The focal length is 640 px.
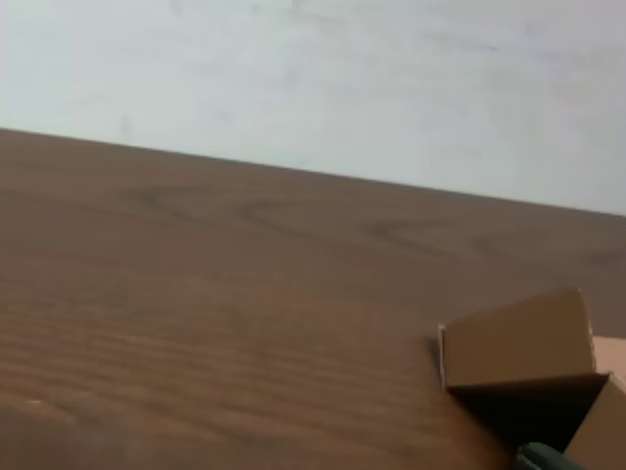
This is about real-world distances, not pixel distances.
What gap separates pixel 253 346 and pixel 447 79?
0.342 meters

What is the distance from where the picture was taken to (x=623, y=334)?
0.498m

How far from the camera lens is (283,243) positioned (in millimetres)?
504

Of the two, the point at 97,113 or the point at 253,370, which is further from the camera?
the point at 97,113

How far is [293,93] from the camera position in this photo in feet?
1.967

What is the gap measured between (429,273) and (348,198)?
0.121 meters

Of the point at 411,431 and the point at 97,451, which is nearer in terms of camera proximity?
the point at 97,451

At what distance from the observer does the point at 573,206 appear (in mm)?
692

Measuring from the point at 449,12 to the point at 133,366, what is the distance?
0.414 metres

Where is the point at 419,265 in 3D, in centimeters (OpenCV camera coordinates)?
(8.0, 2.4, 52.2)

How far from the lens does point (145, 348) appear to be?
0.362 metres

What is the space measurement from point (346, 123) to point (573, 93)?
0.673 feet

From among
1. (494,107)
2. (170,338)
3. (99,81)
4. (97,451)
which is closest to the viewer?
(97,451)

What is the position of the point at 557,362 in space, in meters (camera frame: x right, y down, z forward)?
(0.102, 0.055, 0.294)

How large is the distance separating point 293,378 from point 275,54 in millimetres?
322

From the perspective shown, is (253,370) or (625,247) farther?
(625,247)

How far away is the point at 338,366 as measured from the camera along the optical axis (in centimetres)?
39.1

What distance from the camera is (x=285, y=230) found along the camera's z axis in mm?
527

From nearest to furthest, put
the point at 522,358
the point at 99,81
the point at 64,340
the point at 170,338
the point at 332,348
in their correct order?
the point at 522,358 < the point at 64,340 < the point at 170,338 < the point at 332,348 < the point at 99,81

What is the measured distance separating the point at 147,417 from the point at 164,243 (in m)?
0.173

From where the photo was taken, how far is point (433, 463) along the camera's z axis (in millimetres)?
340

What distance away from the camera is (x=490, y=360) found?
1.147 feet

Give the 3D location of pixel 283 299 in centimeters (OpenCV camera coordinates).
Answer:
(-2.2, 4.4, 43.8)
